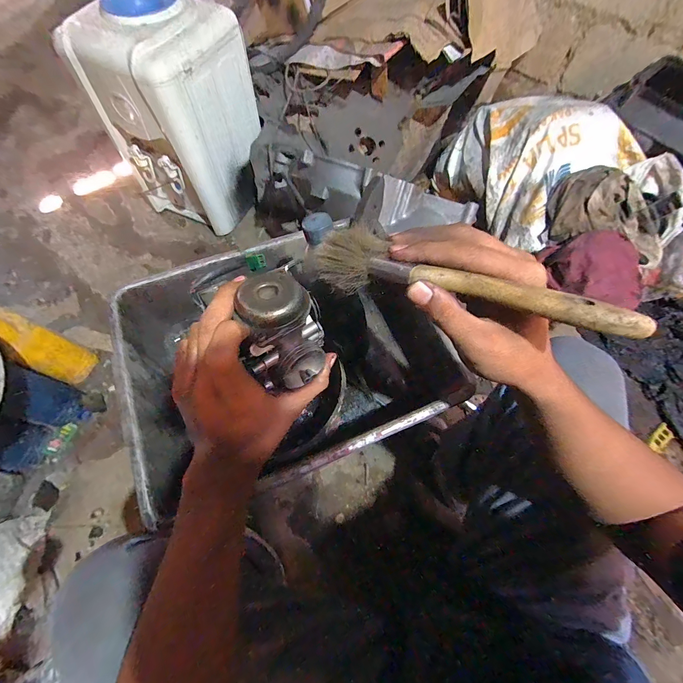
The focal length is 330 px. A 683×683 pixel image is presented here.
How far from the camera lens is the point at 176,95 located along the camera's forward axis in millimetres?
702

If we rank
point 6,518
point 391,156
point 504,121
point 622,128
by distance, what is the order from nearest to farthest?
point 6,518
point 622,128
point 504,121
point 391,156

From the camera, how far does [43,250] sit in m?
1.023

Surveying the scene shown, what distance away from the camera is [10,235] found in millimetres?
1034

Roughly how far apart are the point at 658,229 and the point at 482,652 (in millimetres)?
981

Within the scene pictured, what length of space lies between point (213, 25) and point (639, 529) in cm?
109.2

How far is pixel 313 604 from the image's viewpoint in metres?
0.662

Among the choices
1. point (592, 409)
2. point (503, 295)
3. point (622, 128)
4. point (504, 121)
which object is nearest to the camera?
point (503, 295)

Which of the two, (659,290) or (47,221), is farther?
(47,221)

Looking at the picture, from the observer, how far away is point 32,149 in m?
1.202

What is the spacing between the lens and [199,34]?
2.275 feet

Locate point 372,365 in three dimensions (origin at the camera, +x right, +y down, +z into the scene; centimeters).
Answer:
(4.9, 3.8, 52.5)

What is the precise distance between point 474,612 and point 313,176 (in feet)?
2.853

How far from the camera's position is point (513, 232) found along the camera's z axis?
0.852 metres

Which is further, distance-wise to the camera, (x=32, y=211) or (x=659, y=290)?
(x=32, y=211)

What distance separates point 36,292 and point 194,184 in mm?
573

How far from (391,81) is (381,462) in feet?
3.300

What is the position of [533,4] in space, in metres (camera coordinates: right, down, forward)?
(0.549, -0.961, 0.939)

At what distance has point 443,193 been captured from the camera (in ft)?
3.419

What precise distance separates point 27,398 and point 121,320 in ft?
1.792

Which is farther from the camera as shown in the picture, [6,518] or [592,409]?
[6,518]

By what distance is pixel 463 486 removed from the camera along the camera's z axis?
2.417ft

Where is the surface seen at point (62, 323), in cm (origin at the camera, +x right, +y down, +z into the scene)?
(-78.0, -5.1, 92.1)
